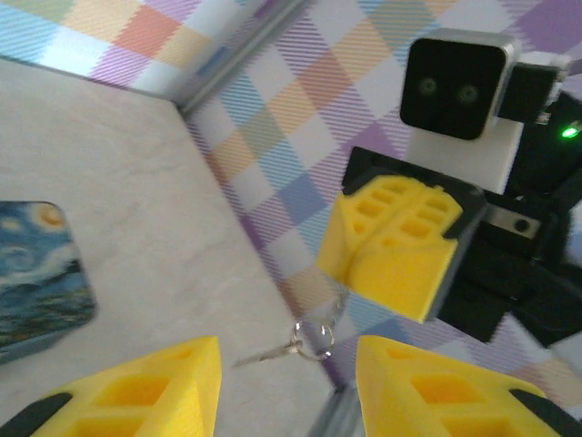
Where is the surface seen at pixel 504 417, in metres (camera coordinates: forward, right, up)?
(0.057, 0.035, -0.032)

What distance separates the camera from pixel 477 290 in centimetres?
16.9

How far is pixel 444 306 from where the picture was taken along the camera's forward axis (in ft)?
0.583

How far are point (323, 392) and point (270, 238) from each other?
0.339m

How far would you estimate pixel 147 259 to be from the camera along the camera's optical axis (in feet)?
1.688

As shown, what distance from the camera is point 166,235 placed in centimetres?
57.0

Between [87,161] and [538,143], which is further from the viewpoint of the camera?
[87,161]

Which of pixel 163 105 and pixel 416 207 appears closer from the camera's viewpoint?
pixel 416 207

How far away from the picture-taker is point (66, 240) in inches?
13.62

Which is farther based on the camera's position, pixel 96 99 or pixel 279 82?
pixel 279 82

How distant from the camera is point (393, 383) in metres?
0.066

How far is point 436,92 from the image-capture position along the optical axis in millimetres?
162

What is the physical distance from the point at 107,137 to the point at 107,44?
157 millimetres

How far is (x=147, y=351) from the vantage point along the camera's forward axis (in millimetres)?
437

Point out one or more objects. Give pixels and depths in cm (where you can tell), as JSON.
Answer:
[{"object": "key", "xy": [264, 355], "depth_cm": 59.1}, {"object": "small ring", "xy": [314, 339]}]

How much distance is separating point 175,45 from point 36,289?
21.28 inches

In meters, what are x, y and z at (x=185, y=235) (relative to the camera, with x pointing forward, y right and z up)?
(0.604, -0.170, -0.026)

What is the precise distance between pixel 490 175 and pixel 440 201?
0.134ft
